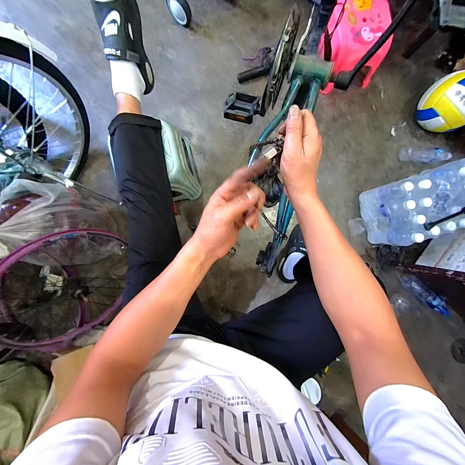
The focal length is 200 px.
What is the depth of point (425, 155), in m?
0.85
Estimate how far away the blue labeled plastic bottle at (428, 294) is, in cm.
87.9
